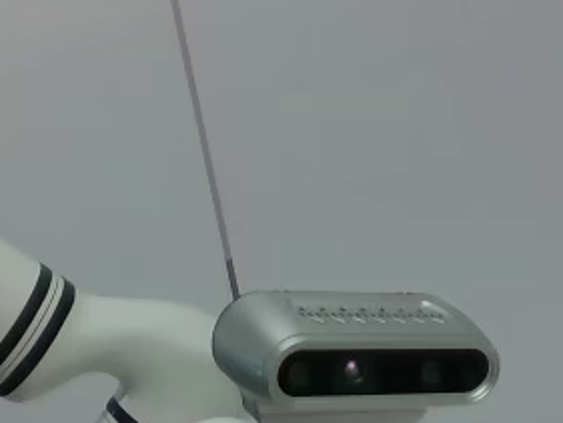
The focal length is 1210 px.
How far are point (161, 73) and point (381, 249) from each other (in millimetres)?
210

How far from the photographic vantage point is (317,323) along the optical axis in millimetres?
470

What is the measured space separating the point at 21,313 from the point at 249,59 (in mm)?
358

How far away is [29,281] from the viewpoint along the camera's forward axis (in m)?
0.596

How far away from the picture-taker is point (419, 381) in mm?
483

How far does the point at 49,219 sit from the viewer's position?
87.8 centimetres

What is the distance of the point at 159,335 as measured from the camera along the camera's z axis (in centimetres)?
62.3

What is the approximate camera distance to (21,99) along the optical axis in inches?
34.16

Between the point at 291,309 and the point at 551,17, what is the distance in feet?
1.716

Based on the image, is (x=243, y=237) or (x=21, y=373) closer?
(x=21, y=373)

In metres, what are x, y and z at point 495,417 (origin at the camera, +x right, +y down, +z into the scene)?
(0.170, 0.163, 0.948)

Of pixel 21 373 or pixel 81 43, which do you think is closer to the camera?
pixel 21 373

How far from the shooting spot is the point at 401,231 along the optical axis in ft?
3.024

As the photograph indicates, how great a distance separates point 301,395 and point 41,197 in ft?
1.508

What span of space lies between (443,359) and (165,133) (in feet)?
1.452

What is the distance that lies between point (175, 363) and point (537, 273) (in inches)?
16.14

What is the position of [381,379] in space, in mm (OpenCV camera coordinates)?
(40, 66, 473)

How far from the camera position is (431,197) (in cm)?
92.3

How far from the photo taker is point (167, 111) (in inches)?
34.84

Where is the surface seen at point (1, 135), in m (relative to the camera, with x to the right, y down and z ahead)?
(-0.198, -0.053, 0.868)
